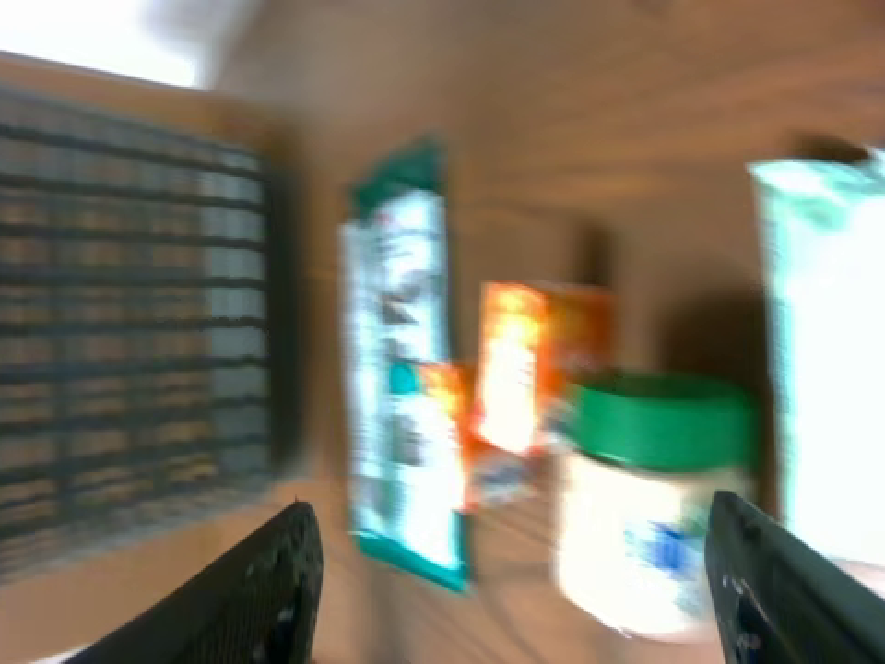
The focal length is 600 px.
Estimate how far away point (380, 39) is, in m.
0.452
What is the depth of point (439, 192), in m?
0.392
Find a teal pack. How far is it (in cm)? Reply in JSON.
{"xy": [406, 522], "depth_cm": 41.9}
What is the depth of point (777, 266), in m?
0.201
